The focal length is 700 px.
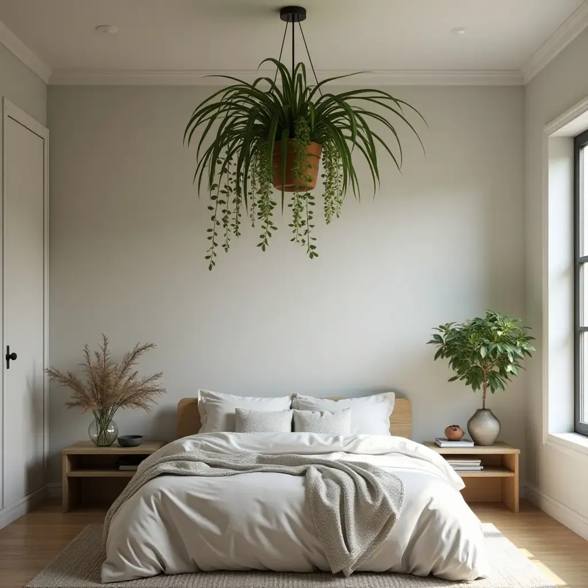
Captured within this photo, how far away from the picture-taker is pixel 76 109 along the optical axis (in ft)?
17.8

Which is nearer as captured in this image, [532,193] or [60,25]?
[60,25]

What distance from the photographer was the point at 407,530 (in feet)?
11.3

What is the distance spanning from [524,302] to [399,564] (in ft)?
8.53

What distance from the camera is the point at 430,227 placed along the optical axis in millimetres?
5406

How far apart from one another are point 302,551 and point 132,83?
371cm

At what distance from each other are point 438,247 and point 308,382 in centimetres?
145

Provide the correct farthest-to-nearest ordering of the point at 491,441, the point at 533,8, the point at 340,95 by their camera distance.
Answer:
the point at 491,441, the point at 533,8, the point at 340,95

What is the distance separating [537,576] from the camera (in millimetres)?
3555

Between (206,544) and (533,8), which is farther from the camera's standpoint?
(533,8)

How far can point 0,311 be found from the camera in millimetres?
4547

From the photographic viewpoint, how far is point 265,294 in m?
5.40

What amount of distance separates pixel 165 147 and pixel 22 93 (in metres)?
1.08

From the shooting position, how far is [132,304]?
538cm

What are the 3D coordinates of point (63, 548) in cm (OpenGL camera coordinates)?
(-135, -149, -408)

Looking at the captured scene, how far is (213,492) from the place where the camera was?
3.55 meters

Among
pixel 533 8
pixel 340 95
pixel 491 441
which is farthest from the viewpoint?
pixel 491 441

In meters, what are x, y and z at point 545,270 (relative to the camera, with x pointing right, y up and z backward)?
(1.78, 0.16, -4.95)

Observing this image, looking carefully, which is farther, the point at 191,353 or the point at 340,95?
the point at 191,353

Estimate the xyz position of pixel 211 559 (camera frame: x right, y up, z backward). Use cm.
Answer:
(-41, -132, -348)

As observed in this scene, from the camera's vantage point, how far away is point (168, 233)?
5.39 meters

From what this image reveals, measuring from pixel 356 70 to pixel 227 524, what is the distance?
352 centimetres

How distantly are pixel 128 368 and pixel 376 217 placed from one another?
86.9 inches
